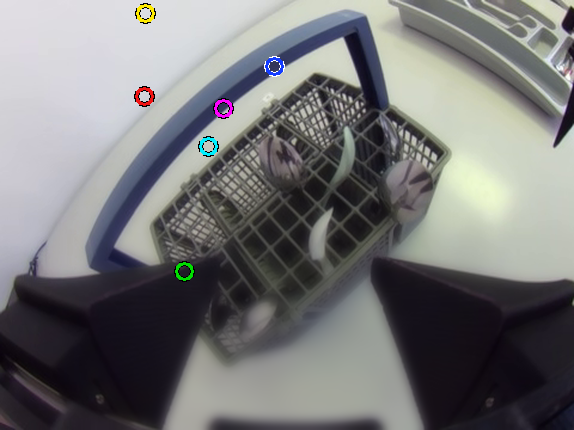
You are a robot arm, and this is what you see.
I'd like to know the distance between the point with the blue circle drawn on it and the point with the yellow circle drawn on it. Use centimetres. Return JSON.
{"estimate_cm": 52.8}
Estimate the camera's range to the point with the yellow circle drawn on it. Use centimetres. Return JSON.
{"estimate_cm": 38.6}
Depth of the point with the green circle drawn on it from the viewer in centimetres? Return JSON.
{"estimate_cm": 8.3}
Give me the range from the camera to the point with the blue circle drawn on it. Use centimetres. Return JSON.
{"estimate_cm": 10.8}
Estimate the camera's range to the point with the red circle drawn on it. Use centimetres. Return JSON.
{"estimate_cm": 52.1}
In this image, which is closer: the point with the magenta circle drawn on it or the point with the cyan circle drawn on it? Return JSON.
{"estimate": "point with the magenta circle drawn on it"}
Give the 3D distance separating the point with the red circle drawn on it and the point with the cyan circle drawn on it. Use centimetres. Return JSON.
{"estimate_cm": 28.2}
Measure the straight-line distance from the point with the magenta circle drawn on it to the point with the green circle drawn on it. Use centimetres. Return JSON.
{"estimate_cm": 6.9}
